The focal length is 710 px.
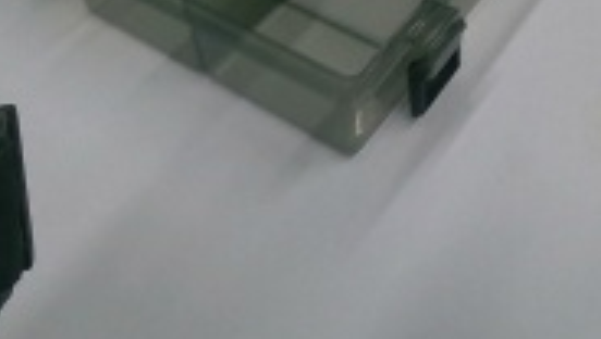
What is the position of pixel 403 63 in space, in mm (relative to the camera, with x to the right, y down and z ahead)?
(32, -33, 217)

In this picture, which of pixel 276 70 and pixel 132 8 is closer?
pixel 276 70

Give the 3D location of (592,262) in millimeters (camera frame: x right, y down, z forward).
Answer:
(86, 27, 211)

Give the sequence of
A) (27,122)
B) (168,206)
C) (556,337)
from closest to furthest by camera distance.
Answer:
(556,337) < (168,206) < (27,122)

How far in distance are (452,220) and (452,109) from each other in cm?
4.3

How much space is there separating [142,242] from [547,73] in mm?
150

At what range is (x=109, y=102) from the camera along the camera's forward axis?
25.3 cm

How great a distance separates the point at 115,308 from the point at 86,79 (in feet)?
0.30

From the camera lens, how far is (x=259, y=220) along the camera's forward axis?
0.739 ft

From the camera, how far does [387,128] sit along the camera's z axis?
9.45 inches

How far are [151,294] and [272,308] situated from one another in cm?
3.6

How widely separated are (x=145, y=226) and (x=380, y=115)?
0.271 ft

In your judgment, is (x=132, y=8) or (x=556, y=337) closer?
(x=556, y=337)

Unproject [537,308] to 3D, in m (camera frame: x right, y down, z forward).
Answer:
(0.067, 0.039, 0.205)

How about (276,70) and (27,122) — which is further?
(27,122)

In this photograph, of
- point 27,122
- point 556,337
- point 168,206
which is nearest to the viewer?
point 556,337

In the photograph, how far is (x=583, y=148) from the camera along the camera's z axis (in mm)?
232

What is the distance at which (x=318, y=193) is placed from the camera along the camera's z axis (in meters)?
0.23

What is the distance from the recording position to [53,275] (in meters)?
0.22

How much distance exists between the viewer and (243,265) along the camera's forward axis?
0.22 meters

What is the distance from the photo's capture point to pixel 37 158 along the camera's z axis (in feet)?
0.80

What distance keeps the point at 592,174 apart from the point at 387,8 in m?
0.09

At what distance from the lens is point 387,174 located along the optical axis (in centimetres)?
23.1
